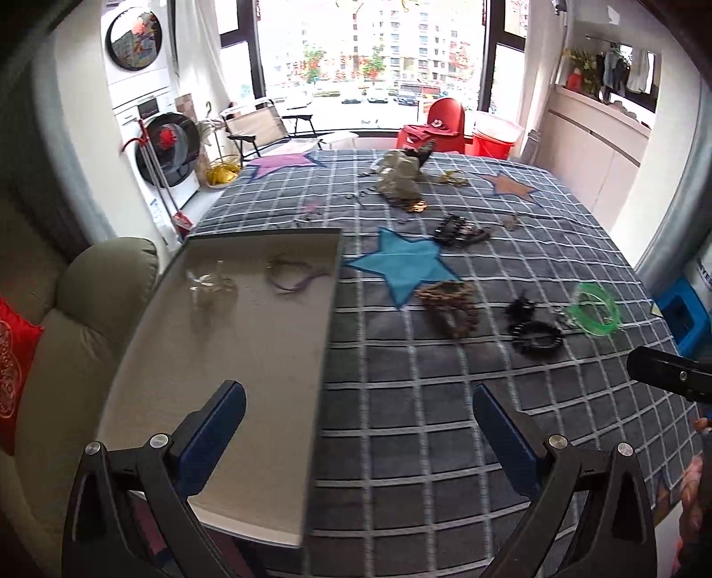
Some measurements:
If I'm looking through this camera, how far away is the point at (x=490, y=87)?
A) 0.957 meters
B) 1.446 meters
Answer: B
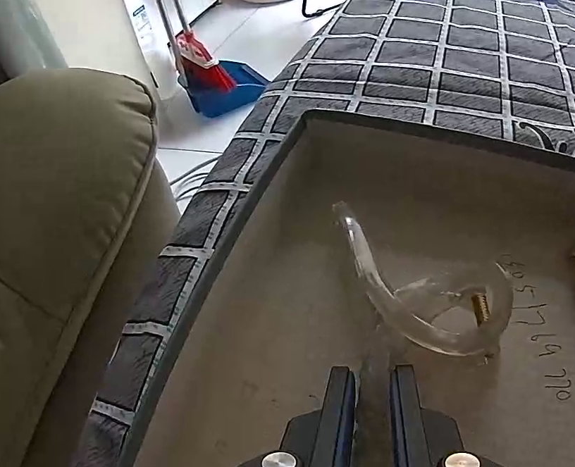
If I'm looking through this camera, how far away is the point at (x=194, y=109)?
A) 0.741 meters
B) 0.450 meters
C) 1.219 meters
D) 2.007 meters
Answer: C
